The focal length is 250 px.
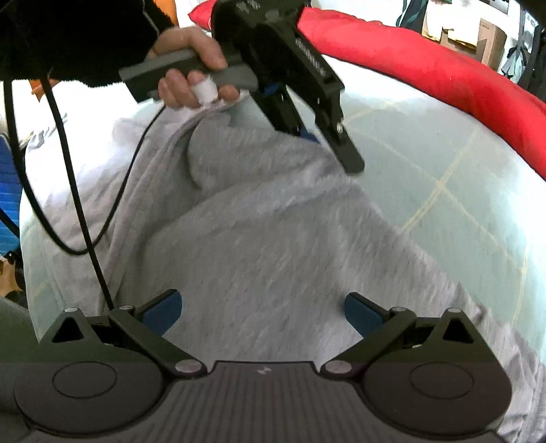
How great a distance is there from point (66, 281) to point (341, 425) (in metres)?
0.358

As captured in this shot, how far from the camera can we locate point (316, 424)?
0.043m

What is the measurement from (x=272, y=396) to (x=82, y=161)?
55.0 cm

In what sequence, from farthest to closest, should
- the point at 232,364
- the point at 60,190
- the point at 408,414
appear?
the point at 60,190
the point at 232,364
the point at 408,414

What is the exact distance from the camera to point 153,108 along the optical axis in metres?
0.516

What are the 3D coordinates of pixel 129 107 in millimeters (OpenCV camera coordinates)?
(-353, -339, 545)

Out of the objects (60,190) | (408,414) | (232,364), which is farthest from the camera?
(60,190)

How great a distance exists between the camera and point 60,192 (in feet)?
1.186

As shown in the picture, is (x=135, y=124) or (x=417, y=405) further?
(x=135, y=124)

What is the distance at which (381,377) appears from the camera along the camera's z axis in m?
0.055

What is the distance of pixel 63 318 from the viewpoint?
0.072 m

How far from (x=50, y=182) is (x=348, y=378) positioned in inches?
22.68

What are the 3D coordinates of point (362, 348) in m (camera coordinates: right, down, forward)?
(0.031, 0.035, 0.072)

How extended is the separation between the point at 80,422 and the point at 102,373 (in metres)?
0.018

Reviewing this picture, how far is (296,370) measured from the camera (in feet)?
0.201

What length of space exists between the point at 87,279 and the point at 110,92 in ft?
2.381

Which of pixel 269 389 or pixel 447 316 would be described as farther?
pixel 447 316

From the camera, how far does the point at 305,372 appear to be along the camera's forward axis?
0.060 metres

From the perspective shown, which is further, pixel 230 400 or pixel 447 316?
pixel 447 316

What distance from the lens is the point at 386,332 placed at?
8.0 centimetres

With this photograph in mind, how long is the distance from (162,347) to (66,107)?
3.281ft

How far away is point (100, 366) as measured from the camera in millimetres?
54

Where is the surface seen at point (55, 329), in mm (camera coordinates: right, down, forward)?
(-76, 33, 66)
